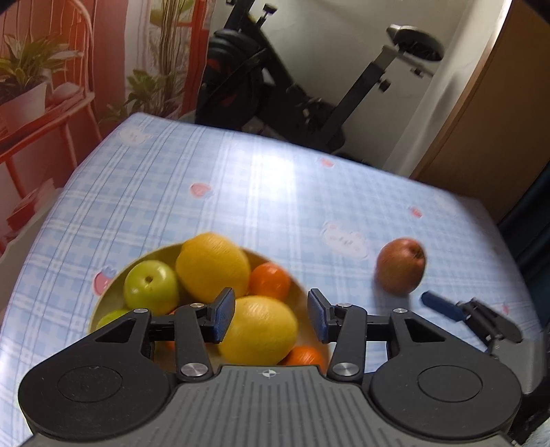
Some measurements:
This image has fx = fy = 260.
**What depth would a depth sensor at the camera report for the point at x=269, y=287 (cm)?**
approximately 20.5 cm

**Need to know if the point at x=471, y=225 is further from the camera than the point at x=337, y=145.**
nope

**Out of the point at x=368, y=160 and the point at x=278, y=117, which is closer in?**
the point at x=278, y=117

**Range to the point at x=378, y=256 (cm)?**
approximately 28.2 cm

